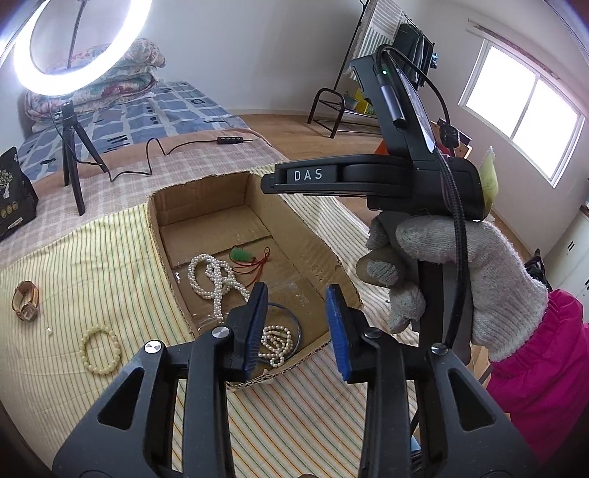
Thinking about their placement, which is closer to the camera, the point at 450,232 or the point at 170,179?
the point at 450,232

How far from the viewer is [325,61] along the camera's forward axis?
1.674 m

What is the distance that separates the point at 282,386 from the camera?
0.198 m

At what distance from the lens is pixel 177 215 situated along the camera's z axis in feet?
0.987

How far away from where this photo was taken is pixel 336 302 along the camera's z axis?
0.324ft

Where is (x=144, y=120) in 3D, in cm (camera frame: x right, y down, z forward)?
(-53.0, -39.0, 59.4)

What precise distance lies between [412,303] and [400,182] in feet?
0.237

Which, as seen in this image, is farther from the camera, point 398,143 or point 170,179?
point 170,179

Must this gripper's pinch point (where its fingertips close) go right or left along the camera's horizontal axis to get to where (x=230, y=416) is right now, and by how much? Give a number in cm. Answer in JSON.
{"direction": "left", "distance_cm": 6.4}

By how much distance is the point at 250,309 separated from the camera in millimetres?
86

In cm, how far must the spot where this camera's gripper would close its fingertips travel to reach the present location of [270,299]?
14.3

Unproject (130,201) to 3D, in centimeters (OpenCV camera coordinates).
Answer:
(-28.6, -5.3, 31.5)

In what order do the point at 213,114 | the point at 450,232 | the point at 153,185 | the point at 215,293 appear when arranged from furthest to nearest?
1. the point at 213,114
2. the point at 153,185
3. the point at 215,293
4. the point at 450,232

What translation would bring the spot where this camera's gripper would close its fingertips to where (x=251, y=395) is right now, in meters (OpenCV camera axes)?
(-0.044, 0.131, 0.053)

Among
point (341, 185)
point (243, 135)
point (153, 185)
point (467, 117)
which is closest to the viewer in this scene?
point (341, 185)

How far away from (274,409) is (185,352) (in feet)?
0.598

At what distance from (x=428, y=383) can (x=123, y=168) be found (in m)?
0.550

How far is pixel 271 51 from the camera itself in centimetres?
136.0

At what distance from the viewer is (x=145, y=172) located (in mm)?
377

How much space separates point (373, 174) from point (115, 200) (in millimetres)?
412

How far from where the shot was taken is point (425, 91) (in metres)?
2.160

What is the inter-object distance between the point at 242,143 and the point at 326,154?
103.5 centimetres

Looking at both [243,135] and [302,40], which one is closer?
[243,135]

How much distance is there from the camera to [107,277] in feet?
0.704

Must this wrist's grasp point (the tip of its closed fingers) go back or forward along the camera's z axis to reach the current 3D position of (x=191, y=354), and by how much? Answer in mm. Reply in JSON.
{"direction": "back", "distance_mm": 73}

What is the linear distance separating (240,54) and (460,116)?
2.703 metres

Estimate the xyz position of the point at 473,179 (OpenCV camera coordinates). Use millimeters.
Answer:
(81, -24, 78)
